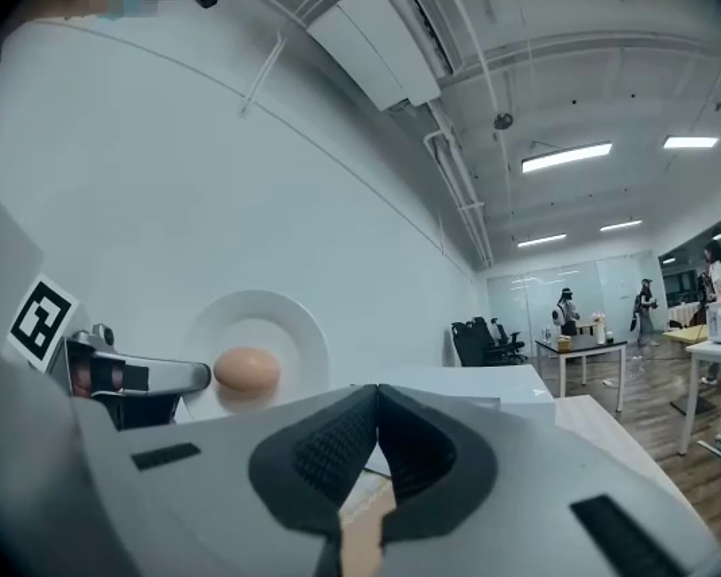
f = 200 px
Question: How far back from the lens is the plate seen at (270, 333), in m? A rough figure will do. Number only.
Answer: 0.2

Question: I'd like the distance from the camera to the spot at pixel (409, 151). I need it in m. A rough figure will do. Number only.
Answer: 2.2

Question: Tell me the distance between the camera and the spot at pixel (430, 322). I need it in m. A rough figure will do. Number only.
Answer: 1.9

Question: What is the depth separation between the spot at pixel (462, 318) and the spot at pixel (488, 228), the farther of the two, in m? A rough figure will do. Number only.
Answer: 1.5

Question: What is the direct line distance between the spot at pixel (398, 216) and the plate seen at (270, 333), in m? A rough figure will do. Number only.
Answer: 1.7

Question: The spot at pixel (496, 192) is how far from the camera, in m? A rough figure will do. Number only.
Answer: 3.3

Question: please estimate depth for the spot at pixel (398, 216)
I need it in m. A rough figure will do. Number only.
Answer: 1.7

